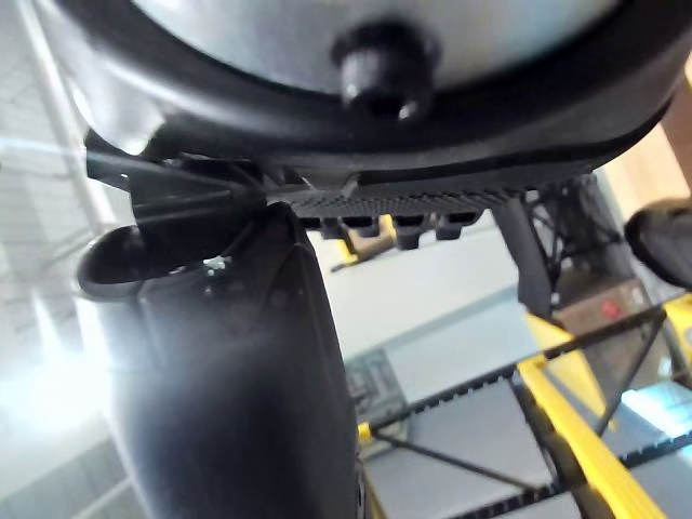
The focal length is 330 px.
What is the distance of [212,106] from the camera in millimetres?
48

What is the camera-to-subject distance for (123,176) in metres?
0.064

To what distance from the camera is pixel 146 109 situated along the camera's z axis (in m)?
0.051

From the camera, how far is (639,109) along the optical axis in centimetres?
5.5

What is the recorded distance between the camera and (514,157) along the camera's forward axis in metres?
0.060

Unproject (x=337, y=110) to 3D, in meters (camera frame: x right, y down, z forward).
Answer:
(-0.002, -0.024, 0.052)

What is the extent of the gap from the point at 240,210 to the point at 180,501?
5.3cm

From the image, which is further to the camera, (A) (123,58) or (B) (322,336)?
(B) (322,336)

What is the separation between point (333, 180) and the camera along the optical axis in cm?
6.3

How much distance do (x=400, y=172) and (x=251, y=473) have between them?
64 mm

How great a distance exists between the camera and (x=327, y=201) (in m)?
0.078

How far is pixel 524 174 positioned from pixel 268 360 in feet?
0.199

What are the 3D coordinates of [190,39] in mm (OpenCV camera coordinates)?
(-23, -31, 45)

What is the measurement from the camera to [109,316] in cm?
5.4

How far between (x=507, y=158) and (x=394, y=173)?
21mm

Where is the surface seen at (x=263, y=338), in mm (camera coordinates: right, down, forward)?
(-16, 14, 59)

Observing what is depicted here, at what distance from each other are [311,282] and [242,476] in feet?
0.125

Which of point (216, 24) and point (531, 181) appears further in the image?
point (531, 181)

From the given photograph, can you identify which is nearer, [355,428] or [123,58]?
[123,58]

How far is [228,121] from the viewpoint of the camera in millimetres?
49
